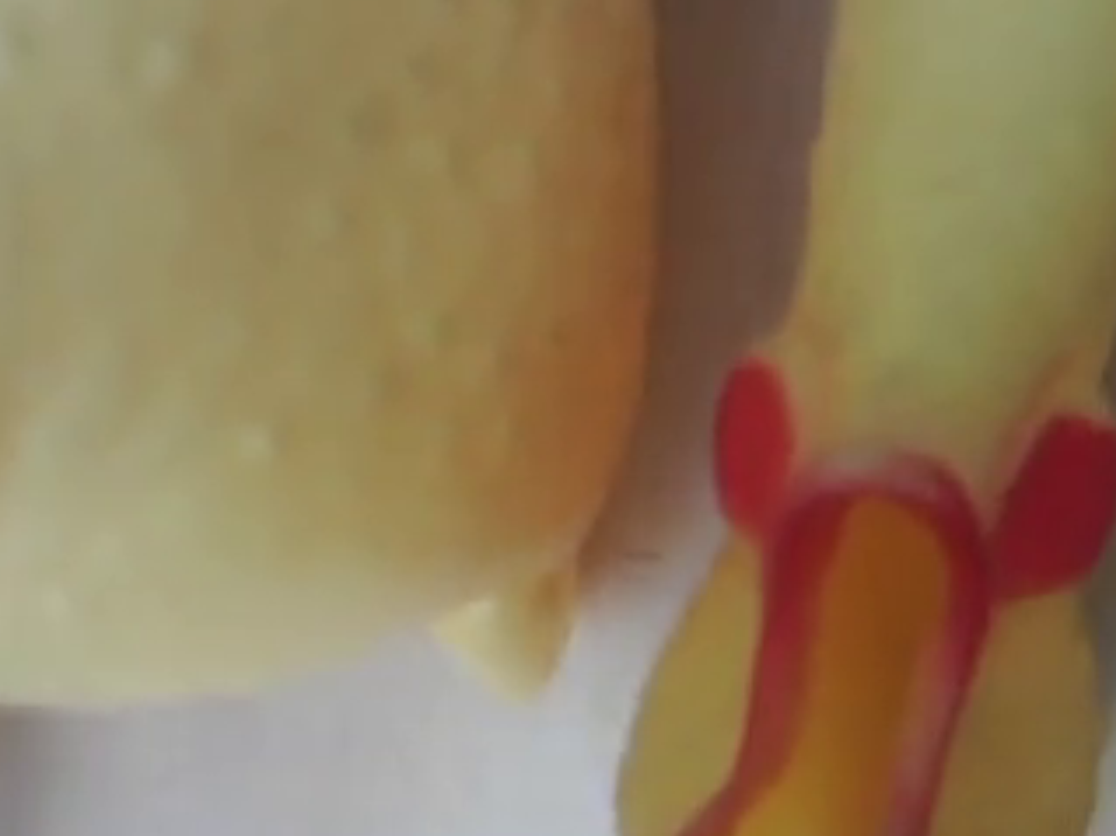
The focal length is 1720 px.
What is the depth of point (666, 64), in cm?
16.2
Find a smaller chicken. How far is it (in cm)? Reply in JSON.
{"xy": [865, 739], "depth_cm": 10.5}
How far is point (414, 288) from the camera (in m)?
0.11
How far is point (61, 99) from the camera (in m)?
0.10
